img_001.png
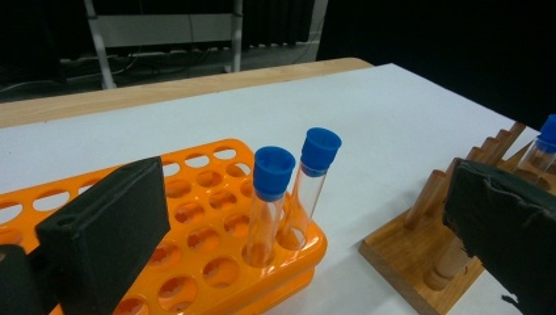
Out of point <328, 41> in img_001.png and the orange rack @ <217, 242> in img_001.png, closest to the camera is the orange rack @ <217, 242> in img_001.png.
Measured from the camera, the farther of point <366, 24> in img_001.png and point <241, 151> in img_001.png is point <366, 24> in img_001.png.
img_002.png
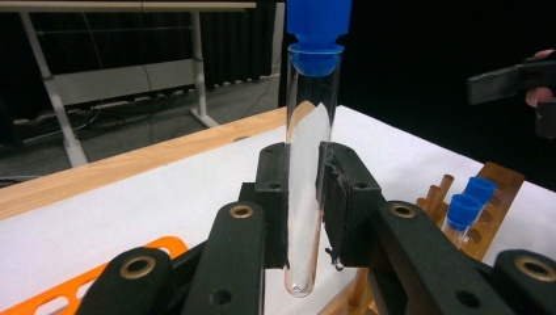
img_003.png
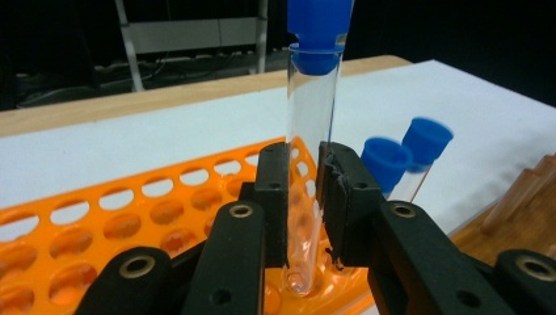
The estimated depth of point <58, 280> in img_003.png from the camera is 12 cm.
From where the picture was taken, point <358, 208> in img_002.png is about 7 cm away.
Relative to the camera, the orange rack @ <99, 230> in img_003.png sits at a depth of 14 cm.
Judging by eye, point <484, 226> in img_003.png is 20 cm from the camera.
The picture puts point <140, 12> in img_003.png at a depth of 167 cm.
